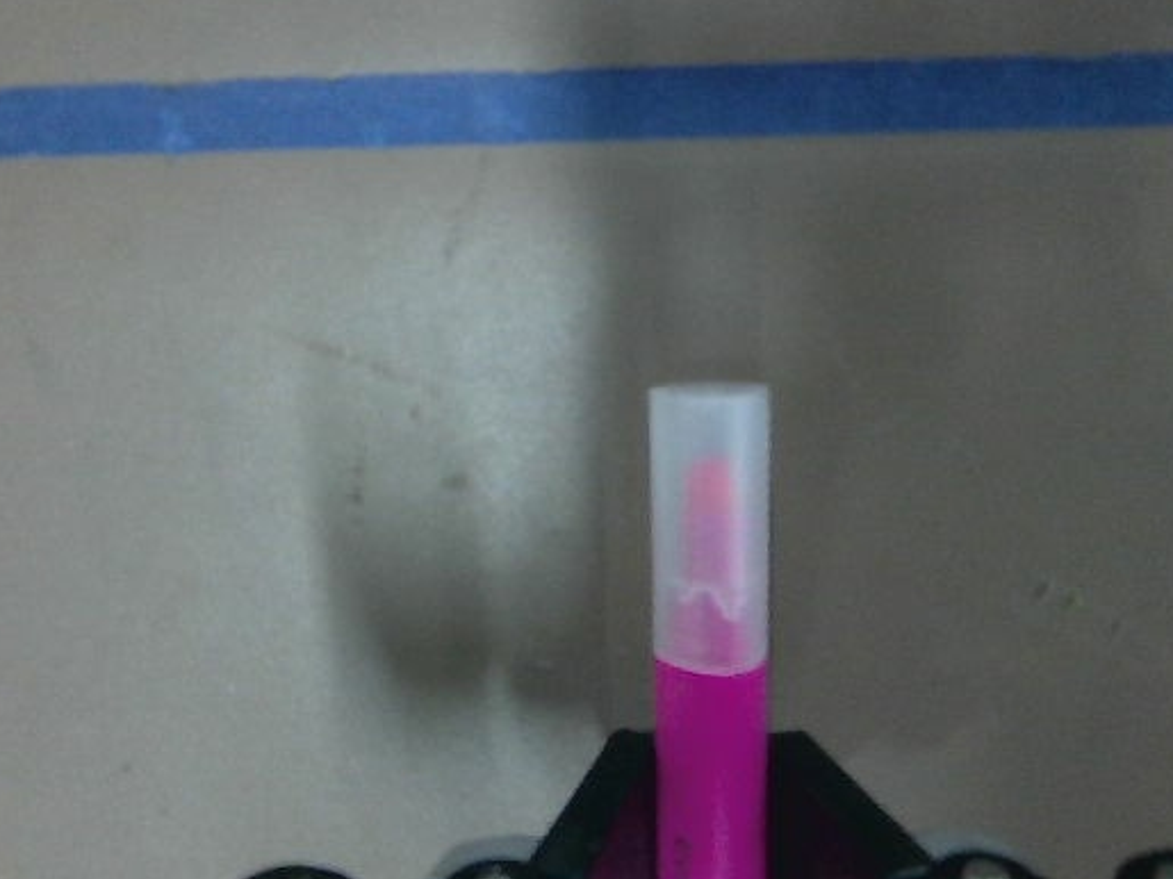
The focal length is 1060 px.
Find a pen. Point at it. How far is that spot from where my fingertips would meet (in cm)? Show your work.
Where the fingertips would meet: at (707, 788), depth ≈ 16.0 cm
Pen: at (711, 682), depth ≈ 13.6 cm
Forward = object depth - fingertip depth = 13.6 - 16.0 = -2.4 cm
Right of the fingertips ≈ -0.1 cm
Down from the fingertips ≈ -2.2 cm
Total distance = √(forward² + right² + down²) = √((-2.4)² + (-0.1)² + (-2.2)²) = 3.3 cm
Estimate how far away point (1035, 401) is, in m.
0.154
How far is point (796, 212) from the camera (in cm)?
15.0
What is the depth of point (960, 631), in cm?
16.0
